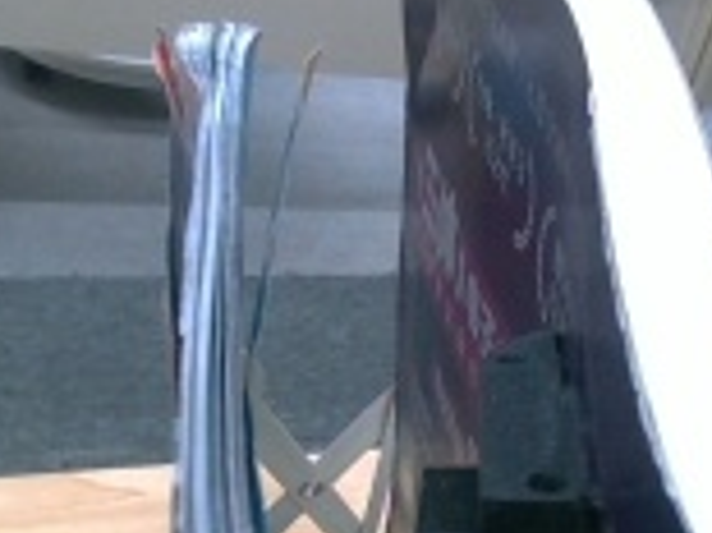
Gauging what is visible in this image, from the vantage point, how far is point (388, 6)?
1.52m

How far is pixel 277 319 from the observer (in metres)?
1.58

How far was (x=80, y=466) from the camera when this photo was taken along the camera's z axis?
1.30m

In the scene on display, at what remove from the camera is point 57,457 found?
1303mm

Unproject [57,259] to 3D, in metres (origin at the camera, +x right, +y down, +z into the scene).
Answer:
(-0.451, -0.006, 1.626)

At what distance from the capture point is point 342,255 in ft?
5.70

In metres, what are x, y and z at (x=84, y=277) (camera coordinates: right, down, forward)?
(-0.404, 0.022, 1.601)

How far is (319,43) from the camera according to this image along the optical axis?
1.53 m

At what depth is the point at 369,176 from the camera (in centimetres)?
196.4

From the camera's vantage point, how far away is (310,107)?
2.15 meters

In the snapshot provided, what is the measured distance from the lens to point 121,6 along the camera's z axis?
144.9 centimetres
